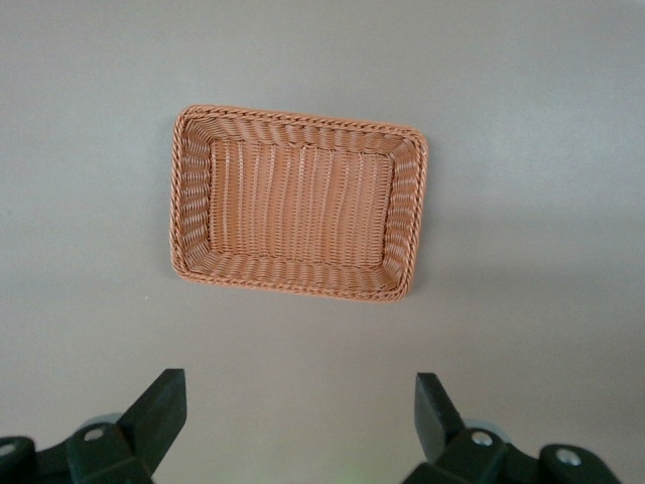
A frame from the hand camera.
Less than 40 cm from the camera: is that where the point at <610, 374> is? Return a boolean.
False
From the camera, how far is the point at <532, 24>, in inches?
The point at <532, 24> sits about 21.7 in away.
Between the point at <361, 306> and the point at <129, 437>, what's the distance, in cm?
Best guess: 52.7 cm.
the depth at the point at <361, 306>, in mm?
The point at <361, 306> sits about 624 mm away.
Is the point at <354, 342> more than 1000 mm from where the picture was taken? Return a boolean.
False
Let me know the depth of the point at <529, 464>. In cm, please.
It's about 10.2 cm away.
